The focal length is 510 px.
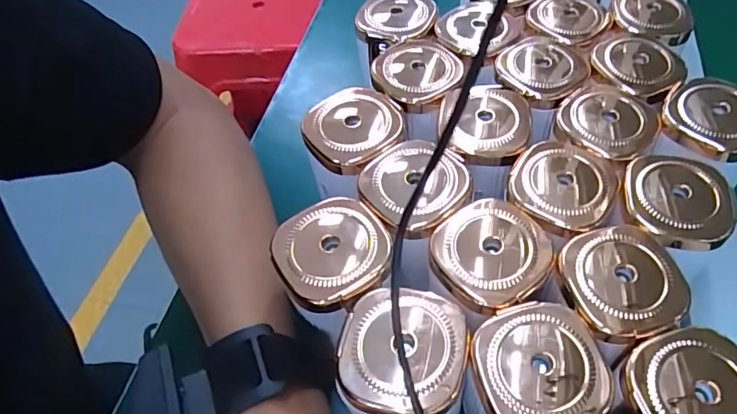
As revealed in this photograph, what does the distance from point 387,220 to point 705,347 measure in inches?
5.93

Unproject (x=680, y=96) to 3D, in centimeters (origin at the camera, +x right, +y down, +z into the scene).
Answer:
(17.8, -6.3, 27.0)

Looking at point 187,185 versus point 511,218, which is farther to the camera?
point 187,185

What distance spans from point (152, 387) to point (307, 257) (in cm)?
9.9

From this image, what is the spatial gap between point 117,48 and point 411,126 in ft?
0.55

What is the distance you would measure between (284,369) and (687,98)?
26.0 centimetres

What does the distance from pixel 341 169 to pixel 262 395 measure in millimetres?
118

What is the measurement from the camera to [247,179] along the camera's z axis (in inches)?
12.60

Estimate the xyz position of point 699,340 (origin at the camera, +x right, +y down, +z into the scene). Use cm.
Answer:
(13.7, 5.6, 19.5)

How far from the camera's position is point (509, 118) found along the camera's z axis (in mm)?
276

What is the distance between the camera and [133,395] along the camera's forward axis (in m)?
0.26

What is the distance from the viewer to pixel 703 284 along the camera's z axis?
0.25 metres

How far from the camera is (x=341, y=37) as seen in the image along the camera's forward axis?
23.52 inches

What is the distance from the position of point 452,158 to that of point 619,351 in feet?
0.40

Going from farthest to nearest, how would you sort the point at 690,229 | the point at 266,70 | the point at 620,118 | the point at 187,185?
the point at 266,70 → the point at 187,185 → the point at 620,118 → the point at 690,229

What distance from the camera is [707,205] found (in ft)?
0.76

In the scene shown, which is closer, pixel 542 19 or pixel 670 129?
pixel 670 129

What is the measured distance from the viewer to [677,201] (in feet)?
0.79

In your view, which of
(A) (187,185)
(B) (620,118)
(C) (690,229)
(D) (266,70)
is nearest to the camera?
(C) (690,229)

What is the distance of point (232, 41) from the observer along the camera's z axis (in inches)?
35.77

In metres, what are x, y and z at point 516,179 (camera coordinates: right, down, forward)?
(0.076, -0.014, 0.252)

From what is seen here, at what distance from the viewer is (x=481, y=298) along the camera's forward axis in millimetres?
222

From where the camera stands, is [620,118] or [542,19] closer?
[620,118]
